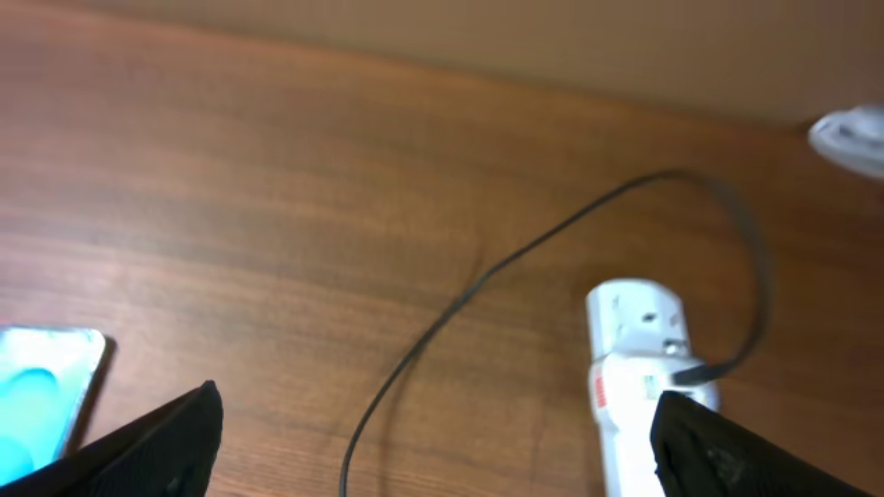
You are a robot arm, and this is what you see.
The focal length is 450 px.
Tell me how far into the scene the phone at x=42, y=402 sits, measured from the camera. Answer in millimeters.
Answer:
about 285 millimeters
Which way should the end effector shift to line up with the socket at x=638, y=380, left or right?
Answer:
right
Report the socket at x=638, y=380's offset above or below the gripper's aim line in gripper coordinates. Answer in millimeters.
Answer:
114 millimeters down
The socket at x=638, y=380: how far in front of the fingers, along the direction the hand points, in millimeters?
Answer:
about 140 millimeters
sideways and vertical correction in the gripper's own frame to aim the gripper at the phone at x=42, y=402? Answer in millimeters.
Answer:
255 millimeters to the left, then 138 millimeters down
